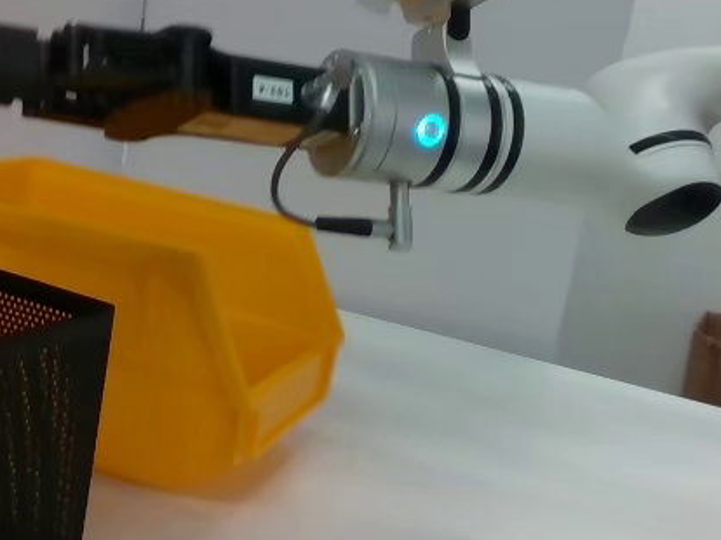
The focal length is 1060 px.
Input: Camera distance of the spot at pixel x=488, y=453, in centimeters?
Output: Estimated at 63 cm.
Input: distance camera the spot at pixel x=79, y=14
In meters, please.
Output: Its depth is about 0.80 m.
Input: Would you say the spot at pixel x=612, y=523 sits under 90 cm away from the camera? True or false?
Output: True
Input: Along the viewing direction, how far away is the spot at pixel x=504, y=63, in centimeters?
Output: Around 84 cm.
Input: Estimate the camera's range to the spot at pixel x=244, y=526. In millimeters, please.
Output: Maybe 486 mm.
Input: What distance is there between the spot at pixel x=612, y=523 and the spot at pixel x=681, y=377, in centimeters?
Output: Roughly 230 cm in a straight line.
